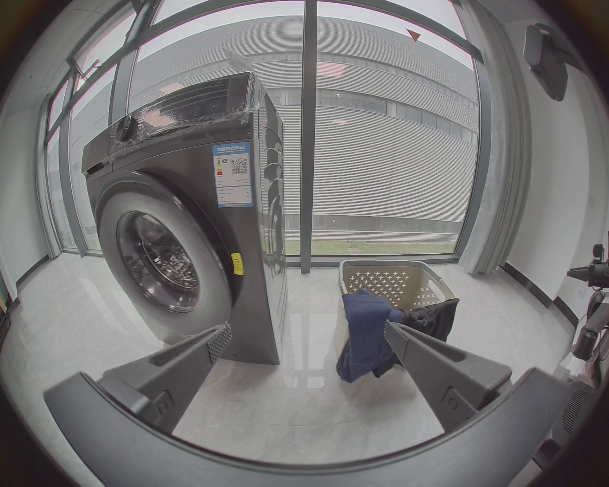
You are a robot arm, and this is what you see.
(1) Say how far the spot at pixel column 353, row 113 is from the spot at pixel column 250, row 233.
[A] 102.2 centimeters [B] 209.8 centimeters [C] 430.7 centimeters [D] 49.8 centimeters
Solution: A
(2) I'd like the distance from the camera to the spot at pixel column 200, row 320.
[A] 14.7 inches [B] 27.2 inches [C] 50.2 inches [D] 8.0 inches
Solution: A
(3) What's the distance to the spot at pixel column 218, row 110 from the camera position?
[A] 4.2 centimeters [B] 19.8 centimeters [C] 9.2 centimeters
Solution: B
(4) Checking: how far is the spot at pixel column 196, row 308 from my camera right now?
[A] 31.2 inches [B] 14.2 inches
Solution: B
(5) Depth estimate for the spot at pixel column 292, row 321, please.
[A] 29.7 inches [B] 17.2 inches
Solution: A
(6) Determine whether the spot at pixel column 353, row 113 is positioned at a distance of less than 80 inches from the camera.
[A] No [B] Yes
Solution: B
